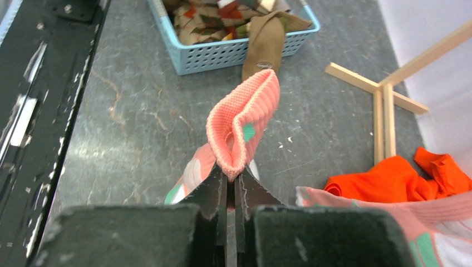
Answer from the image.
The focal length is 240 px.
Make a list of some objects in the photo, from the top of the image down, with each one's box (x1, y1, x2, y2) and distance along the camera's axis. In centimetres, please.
1. light blue plastic basket: [148, 0, 321, 75], 38.7 cm
2. black metal rail: [0, 0, 106, 266], 37.2 cm
3. wooden stand: [325, 19, 472, 164], 51.5 cm
4. orange cloth: [324, 147, 472, 203], 40.3 cm

